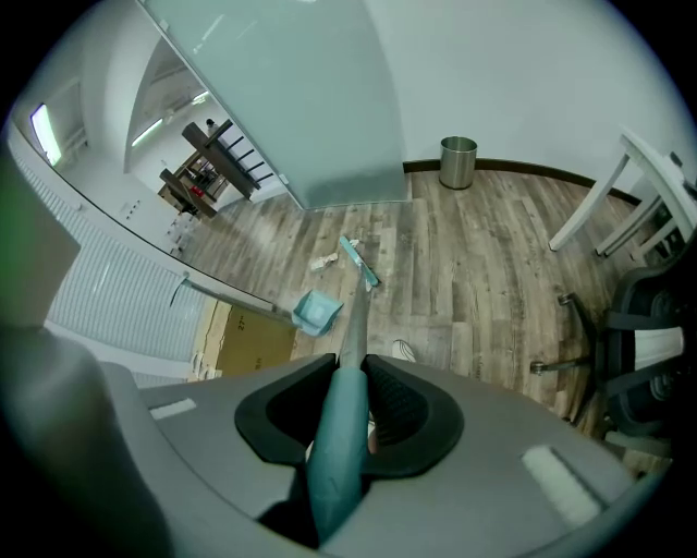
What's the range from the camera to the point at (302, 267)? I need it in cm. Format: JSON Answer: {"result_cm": 110.9}
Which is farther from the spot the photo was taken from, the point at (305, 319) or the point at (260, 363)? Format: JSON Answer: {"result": "point at (305, 319)"}
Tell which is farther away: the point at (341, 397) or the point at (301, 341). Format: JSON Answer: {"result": "point at (301, 341)"}
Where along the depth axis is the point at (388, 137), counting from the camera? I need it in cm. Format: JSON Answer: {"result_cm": 67.8}
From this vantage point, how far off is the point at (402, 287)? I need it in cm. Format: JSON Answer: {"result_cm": 81.7}
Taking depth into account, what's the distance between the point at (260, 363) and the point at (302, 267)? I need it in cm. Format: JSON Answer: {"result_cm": 65.5}
